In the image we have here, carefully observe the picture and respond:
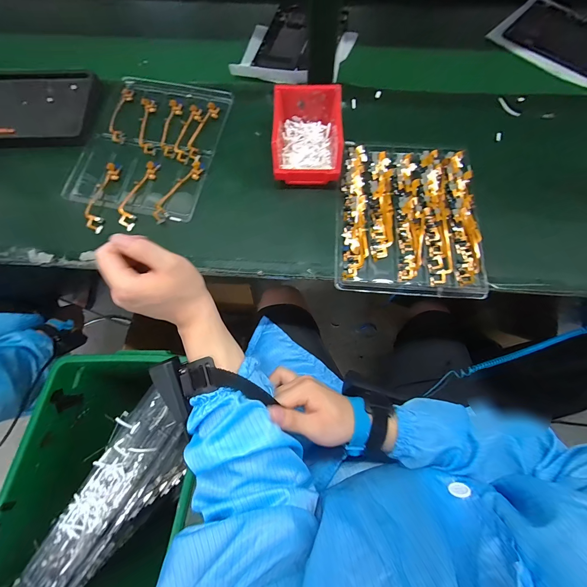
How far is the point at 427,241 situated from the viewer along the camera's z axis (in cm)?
44.3

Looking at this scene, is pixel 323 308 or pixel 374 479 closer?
pixel 374 479

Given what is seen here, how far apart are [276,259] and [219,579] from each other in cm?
34.8

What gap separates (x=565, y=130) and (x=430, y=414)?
698 millimetres

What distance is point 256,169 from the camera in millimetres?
473

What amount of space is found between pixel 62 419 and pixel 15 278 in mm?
353

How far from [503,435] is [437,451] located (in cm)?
8.1

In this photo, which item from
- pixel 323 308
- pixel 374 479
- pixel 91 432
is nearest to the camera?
pixel 374 479

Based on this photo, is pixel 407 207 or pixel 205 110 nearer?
pixel 407 207

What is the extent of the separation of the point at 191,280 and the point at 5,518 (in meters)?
0.56

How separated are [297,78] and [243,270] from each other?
409mm

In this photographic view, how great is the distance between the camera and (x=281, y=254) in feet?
1.43

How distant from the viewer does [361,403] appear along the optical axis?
1.121 feet

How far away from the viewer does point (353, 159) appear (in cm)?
48.9

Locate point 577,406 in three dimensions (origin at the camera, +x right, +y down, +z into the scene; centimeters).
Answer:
(60.4, 24.0, 60.3)

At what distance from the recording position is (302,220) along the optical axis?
447 mm

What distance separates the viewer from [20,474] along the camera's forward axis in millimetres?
484

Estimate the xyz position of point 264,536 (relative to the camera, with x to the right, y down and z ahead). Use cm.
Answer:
(-2.4, 19.6, 22.8)

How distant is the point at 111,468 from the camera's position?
0.51 meters

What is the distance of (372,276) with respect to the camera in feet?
1.40

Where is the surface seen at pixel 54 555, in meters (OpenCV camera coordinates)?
(-0.402, 0.441, 0.476)

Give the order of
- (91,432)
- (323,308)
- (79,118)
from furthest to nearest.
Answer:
(323,308), (91,432), (79,118)

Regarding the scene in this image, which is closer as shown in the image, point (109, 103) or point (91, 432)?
point (109, 103)
